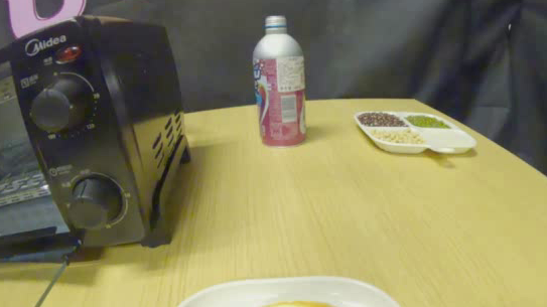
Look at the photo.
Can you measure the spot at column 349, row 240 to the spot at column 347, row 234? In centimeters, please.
That's roughly 0.9 cm.
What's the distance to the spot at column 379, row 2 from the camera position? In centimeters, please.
About 63.1 cm from the camera.
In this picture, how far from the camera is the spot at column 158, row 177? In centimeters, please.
Roughly 27.3 cm.
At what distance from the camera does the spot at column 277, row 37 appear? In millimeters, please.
The spot at column 277, row 37 sits about 412 mm away.
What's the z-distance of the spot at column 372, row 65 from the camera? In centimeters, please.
The spot at column 372, row 65 sits about 69.4 cm away.
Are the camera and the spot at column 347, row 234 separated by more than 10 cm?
Yep
